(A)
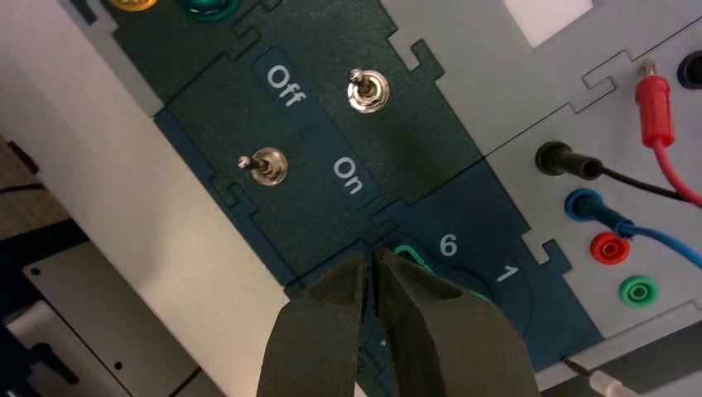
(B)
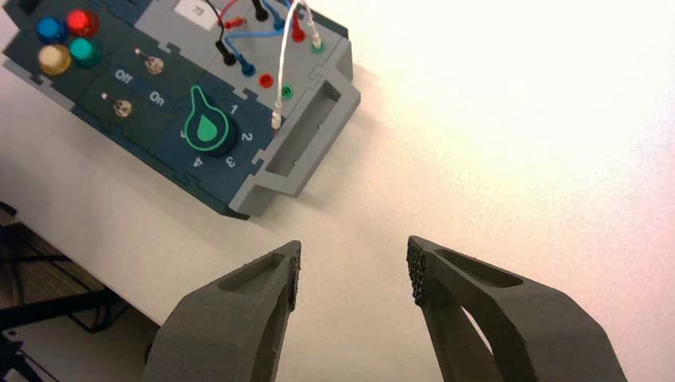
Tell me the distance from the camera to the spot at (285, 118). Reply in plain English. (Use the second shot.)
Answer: In camera coordinates, the spot at (285, 118) has a depth of 32.5 cm.
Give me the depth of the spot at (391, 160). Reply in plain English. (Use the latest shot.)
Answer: Measured from the camera, the spot at (391, 160) is 40.0 cm away.
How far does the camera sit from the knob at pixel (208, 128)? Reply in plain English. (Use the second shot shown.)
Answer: From where the picture was taken, the knob at pixel (208, 128) is about 30.7 cm away.
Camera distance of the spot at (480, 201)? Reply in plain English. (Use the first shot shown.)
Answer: The z-distance from the camera to the spot at (480, 201) is 14.9 cm.
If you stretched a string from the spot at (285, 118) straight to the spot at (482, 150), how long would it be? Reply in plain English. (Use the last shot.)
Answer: The distance separating the spot at (285, 118) and the spot at (482, 150) is roughly 23.1 cm.
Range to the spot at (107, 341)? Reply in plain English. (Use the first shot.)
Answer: The camera depth at the spot at (107, 341) is 42.0 cm.
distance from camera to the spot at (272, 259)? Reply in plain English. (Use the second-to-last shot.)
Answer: The spot at (272, 259) sits 16.8 cm from the camera.
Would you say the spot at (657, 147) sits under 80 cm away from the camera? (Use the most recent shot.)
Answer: yes
